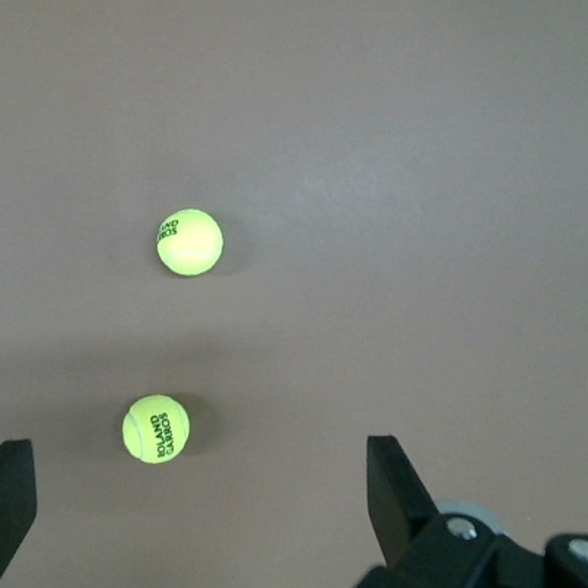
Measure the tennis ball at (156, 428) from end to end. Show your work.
True span ≈ 6.7 cm
Edges: (156, 394), (156, 463)
Span in the image = 463 - 394 = 69 px
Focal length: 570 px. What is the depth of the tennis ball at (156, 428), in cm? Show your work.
Depth = focal length × true span / span in the image = 570 × 6.7 / 69 = 55.3 cm
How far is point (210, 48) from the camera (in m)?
0.62
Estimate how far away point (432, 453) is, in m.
0.61
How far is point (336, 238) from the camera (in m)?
0.62
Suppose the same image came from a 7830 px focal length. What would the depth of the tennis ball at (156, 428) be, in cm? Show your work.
Depth = focal length × true span / span in the image = 7830 × 6.7 / 69 = 760.3 cm
